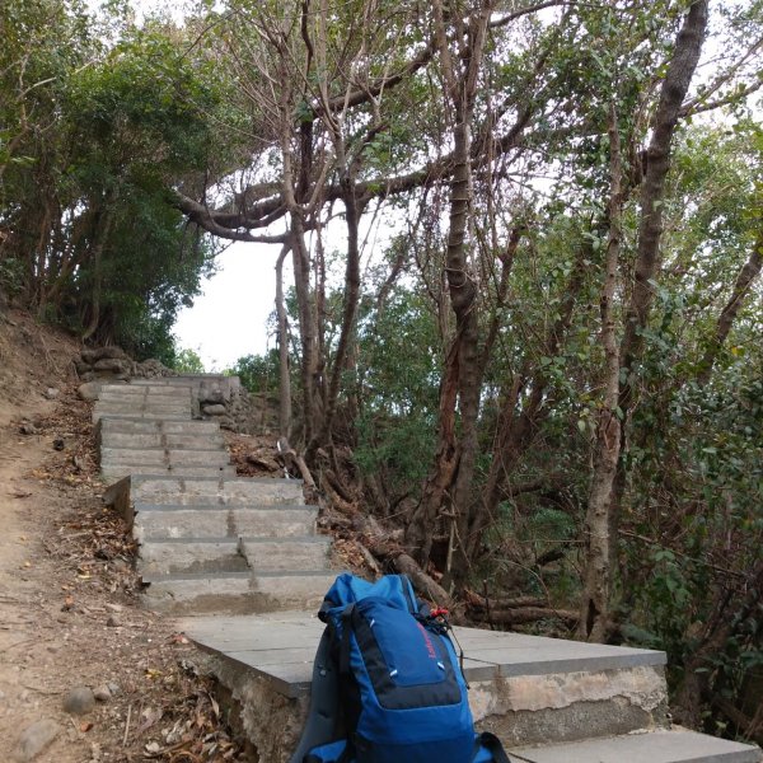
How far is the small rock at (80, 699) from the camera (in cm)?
314.6
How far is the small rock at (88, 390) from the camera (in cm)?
957.0
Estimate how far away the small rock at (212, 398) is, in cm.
980.5
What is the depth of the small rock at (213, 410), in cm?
964.8
